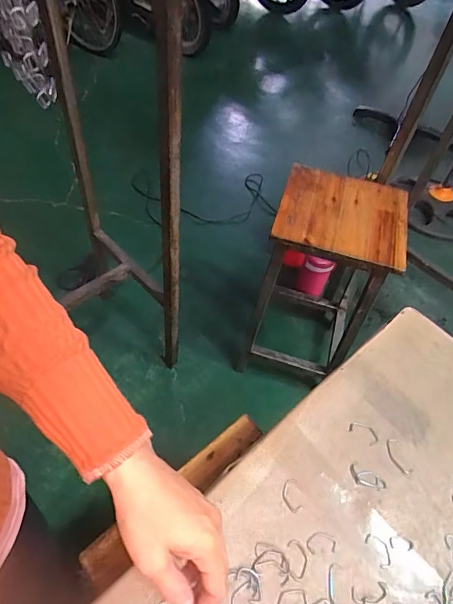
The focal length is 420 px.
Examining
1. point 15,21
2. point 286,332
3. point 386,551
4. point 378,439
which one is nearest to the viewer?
point 386,551

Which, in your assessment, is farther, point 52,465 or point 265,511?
point 52,465

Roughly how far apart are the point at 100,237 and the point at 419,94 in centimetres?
95.5

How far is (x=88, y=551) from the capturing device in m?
0.538

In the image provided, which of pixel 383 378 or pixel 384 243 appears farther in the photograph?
pixel 384 243

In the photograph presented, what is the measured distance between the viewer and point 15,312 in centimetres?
29.7

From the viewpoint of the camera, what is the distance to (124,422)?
30.5cm

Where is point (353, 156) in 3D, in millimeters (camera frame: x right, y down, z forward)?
(791, -905, 2632)

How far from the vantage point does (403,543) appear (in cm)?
42.5

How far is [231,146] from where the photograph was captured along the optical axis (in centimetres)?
268.2

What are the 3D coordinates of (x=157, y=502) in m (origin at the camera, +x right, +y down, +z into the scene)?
(-0.048, 0.139, 0.293)

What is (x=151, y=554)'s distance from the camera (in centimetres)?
28.9

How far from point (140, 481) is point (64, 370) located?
9.4 centimetres

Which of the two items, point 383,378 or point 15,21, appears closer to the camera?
point 383,378

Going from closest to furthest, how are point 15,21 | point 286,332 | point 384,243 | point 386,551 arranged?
point 386,551 → point 15,21 → point 384,243 → point 286,332

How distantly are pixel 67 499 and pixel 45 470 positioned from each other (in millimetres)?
100

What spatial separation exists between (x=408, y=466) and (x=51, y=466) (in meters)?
1.029

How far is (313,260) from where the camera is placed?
5.189 ft

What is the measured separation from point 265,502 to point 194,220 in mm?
1699

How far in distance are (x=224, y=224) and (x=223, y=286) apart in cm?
42.9

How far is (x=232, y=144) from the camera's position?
2.679 m

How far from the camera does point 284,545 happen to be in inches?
16.31

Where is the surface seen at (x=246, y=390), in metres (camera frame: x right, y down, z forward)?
(0.065, 0.288, 1.381)
